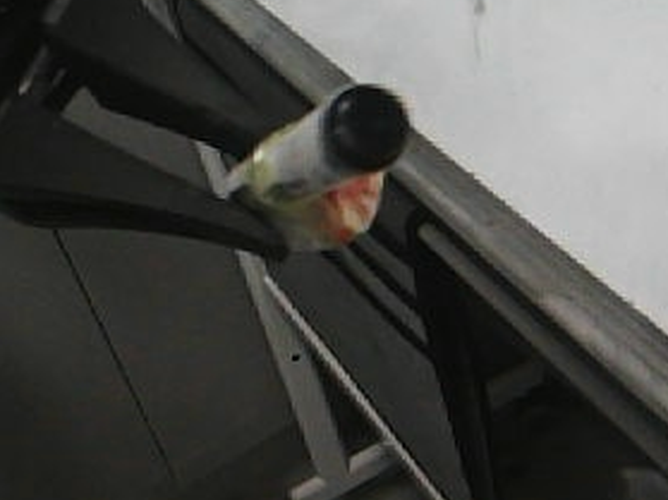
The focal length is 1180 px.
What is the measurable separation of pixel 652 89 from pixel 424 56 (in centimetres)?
12.7

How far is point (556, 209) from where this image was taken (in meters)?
0.391

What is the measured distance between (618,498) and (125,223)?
0.180m

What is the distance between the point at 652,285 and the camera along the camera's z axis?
349 mm

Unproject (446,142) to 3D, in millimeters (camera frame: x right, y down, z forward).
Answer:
(43, -41, 448)

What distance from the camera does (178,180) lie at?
27.2cm

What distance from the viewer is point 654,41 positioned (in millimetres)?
368

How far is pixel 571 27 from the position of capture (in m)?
0.402

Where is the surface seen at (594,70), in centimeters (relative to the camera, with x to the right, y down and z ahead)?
(8.7, -6.0, 38.9)

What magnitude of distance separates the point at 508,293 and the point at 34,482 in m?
0.952

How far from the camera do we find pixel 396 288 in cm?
68.8

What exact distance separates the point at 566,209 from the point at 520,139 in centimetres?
3.8

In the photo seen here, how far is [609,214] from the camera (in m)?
0.369

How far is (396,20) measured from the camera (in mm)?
493

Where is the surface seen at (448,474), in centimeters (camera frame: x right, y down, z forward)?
(7.8, 15.3, 79.8)

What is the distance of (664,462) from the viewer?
0.349 m

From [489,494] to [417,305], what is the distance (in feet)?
0.536

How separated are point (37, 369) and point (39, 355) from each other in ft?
0.060
